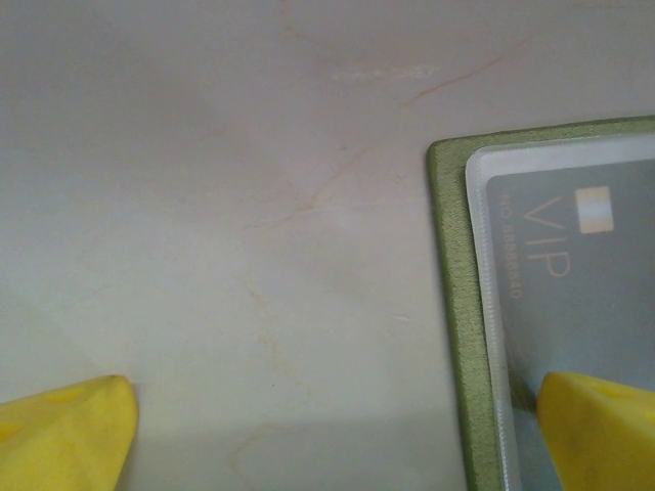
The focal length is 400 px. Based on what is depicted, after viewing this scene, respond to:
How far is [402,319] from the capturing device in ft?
0.330

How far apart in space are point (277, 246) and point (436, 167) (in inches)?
1.78

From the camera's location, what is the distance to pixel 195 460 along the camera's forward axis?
0.096m

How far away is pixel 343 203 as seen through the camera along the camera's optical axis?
0.334 ft

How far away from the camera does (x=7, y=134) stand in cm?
9.9

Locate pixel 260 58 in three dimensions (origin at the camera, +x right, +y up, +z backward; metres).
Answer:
(-0.017, 0.048, -0.103)

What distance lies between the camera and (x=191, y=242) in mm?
99

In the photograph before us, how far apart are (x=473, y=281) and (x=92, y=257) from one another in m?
0.095

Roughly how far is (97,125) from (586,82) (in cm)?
12.9

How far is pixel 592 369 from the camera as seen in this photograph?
0.332ft

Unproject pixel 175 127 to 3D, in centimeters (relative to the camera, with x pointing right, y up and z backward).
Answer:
(-3.8, 3.0, -10.1)

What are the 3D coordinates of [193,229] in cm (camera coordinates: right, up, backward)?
(-3.3, 0.4, -9.9)

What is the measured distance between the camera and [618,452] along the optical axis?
0.068m

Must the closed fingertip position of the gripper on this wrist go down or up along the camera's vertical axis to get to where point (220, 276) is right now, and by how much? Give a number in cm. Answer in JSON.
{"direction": "up", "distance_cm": 2.7}

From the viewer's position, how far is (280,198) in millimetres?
101

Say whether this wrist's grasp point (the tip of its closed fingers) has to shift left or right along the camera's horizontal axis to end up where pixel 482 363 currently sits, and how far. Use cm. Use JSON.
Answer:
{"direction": "right", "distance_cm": 3.7}

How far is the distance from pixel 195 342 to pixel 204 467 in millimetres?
30

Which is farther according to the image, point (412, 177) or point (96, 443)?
point (412, 177)

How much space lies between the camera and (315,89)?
10.3 centimetres

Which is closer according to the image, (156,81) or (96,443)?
(96,443)

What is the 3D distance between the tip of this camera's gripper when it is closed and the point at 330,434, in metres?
0.012

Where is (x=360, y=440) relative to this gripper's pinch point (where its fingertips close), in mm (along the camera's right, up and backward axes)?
(6, -13, -5)

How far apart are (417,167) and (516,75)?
38 millimetres

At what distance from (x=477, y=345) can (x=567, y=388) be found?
2.2cm
